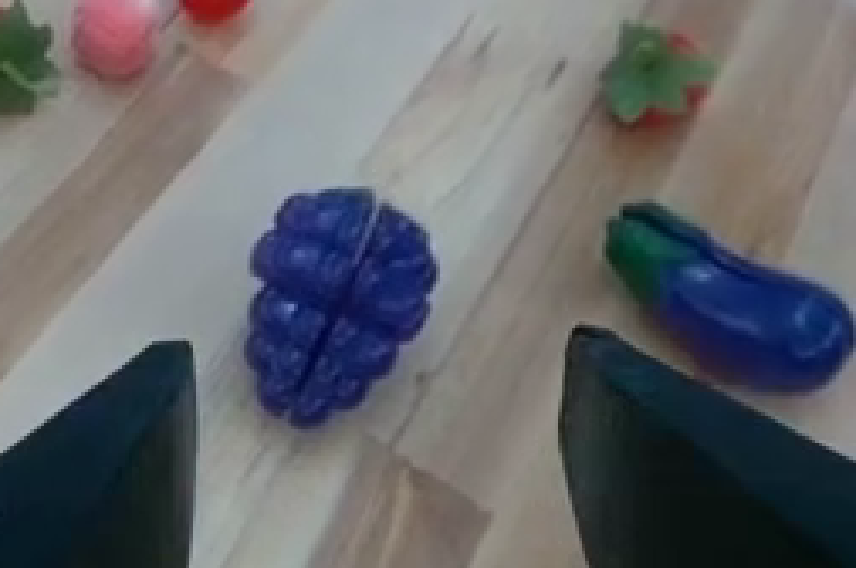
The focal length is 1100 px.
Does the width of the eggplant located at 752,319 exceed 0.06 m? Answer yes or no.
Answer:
No.
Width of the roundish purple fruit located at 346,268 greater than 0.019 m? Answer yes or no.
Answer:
Yes.
